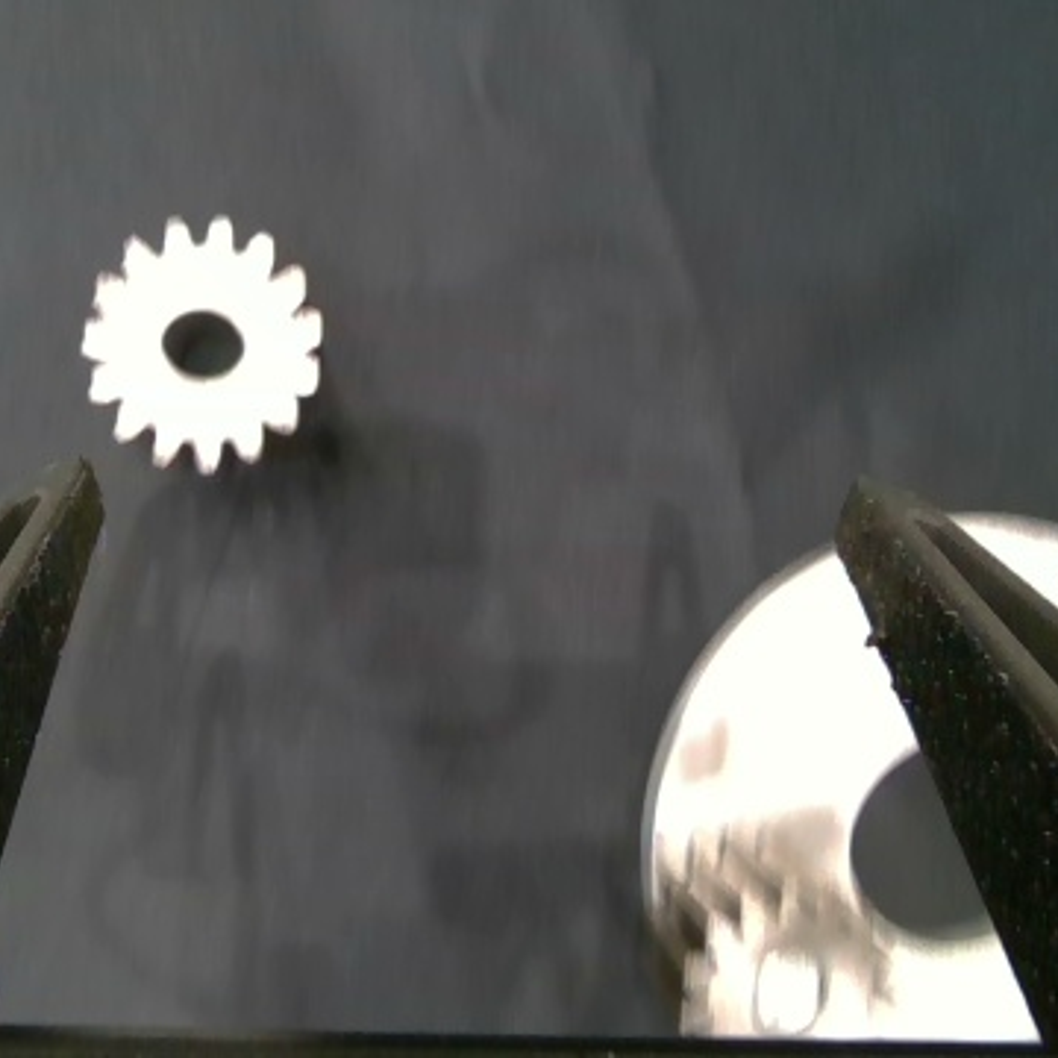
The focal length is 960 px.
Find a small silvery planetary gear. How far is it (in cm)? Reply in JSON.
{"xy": [204, 324], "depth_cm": 17.3}
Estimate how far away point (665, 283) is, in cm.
19.9
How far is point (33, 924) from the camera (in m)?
0.198
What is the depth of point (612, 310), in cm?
19.9
